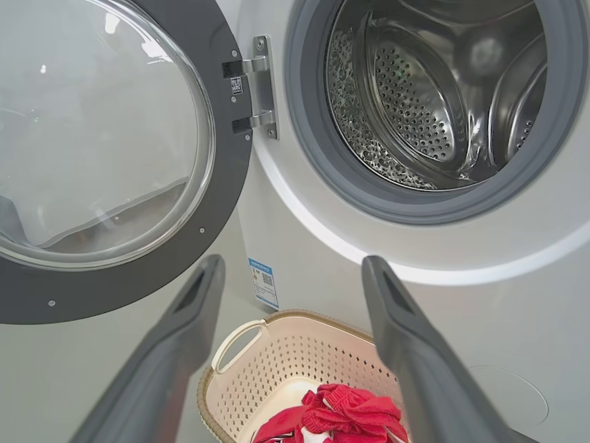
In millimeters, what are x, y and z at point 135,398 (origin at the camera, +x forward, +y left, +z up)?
(58, 28, -31)

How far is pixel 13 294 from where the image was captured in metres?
0.337

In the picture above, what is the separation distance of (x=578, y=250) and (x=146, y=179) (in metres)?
0.416

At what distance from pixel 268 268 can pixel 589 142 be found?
472 mm

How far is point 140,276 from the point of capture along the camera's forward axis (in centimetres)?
42.2

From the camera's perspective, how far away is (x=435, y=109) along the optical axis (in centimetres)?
68.8

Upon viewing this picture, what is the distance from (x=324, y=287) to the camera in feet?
1.825

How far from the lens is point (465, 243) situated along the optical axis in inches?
15.86

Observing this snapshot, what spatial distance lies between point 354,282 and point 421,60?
0.440 meters

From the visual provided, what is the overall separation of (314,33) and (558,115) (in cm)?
26.9

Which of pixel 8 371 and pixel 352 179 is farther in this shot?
pixel 8 371

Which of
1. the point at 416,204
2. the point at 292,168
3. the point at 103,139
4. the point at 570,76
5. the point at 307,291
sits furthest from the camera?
the point at 307,291

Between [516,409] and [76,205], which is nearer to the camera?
[76,205]

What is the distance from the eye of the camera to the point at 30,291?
0.346 m

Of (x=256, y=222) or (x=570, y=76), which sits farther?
(x=256, y=222)

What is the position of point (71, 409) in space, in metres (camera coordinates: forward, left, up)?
(0.545, 0.372, -0.313)

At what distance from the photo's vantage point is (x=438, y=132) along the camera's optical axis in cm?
70.4

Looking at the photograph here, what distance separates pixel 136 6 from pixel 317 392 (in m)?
0.473

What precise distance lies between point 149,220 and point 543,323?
0.424 m

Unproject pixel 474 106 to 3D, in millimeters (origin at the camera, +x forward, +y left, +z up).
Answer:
(646, -322, 207)

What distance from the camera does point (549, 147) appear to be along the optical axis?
31.2 cm

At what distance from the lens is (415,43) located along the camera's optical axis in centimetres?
65.4

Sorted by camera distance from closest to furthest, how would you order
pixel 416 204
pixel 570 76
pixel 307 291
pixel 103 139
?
pixel 570 76 → pixel 103 139 → pixel 416 204 → pixel 307 291
